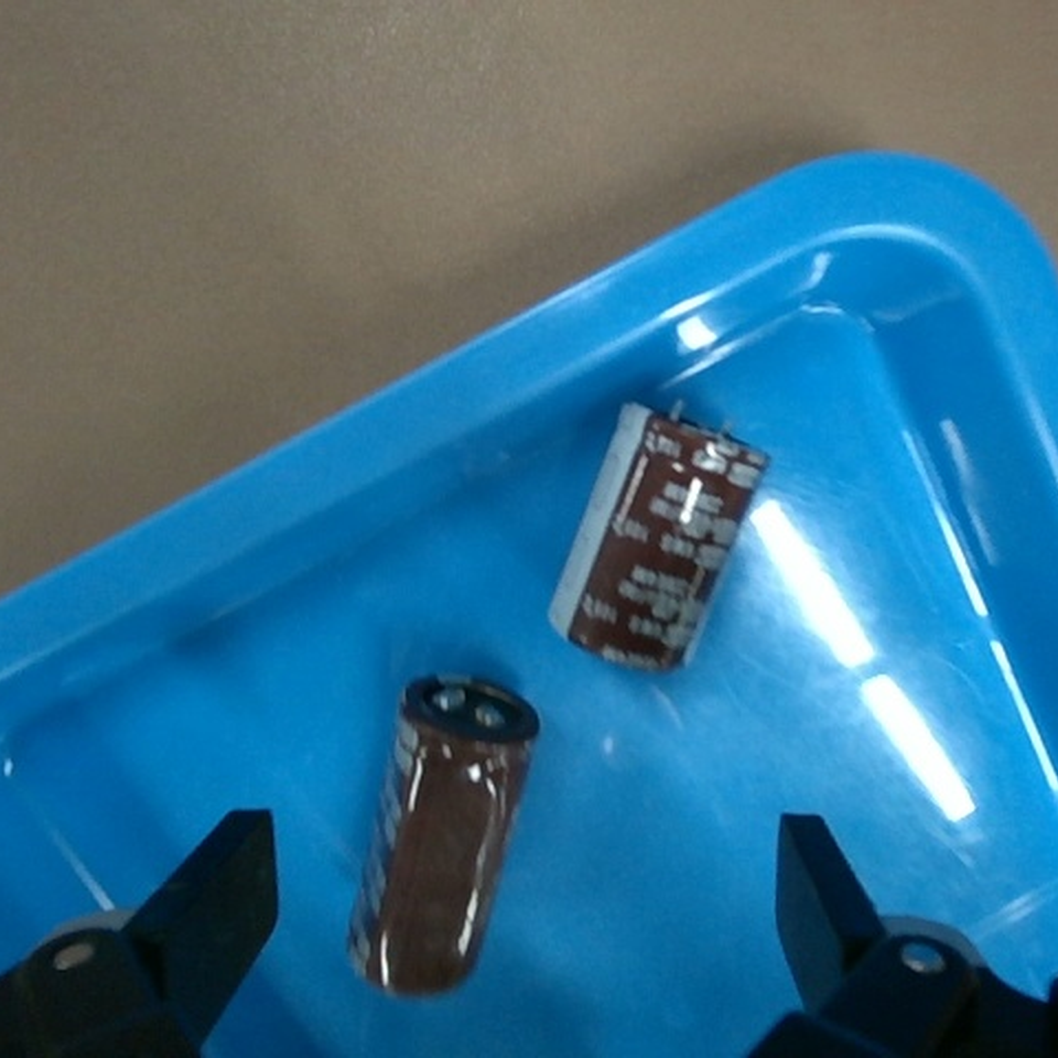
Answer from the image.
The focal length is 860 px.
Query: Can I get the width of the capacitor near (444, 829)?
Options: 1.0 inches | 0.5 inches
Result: 1.0 inches
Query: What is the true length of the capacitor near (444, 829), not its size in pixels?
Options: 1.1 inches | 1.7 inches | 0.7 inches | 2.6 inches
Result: 2.6 inches
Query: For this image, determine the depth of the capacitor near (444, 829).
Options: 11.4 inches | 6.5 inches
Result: 6.5 inches
